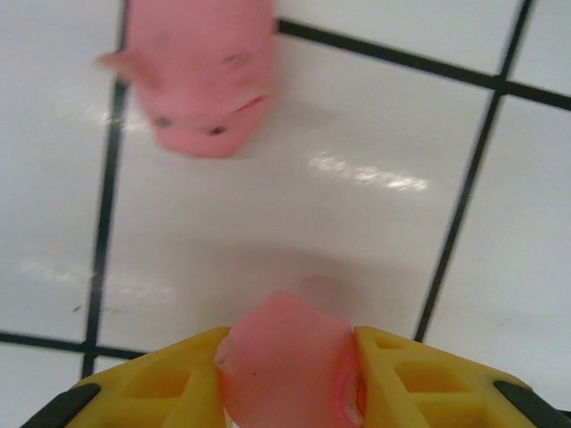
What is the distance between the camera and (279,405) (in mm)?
76

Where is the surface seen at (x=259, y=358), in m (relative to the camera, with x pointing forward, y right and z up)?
(0.077, -0.006, -0.031)

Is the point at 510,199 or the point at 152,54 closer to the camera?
the point at 152,54

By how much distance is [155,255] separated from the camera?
10.0 cm

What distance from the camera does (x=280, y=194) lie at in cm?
9.9

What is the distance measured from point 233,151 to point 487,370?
7.0cm

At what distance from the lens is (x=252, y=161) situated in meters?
0.097

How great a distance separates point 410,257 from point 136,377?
0.263ft

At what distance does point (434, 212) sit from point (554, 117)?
4.3 cm

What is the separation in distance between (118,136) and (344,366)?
0.266ft

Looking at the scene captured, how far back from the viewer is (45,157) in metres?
0.092

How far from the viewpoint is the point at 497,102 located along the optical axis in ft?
0.323

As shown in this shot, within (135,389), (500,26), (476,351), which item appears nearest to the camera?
(135,389)

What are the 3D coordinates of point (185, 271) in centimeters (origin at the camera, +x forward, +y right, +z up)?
(10.2, -2.9, -1.6)

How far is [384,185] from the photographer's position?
0.101 meters

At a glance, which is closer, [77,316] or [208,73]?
[208,73]

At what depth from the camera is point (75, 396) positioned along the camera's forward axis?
0.198ft

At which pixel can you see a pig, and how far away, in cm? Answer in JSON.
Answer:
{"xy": [278, 350], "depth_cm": 7.8}
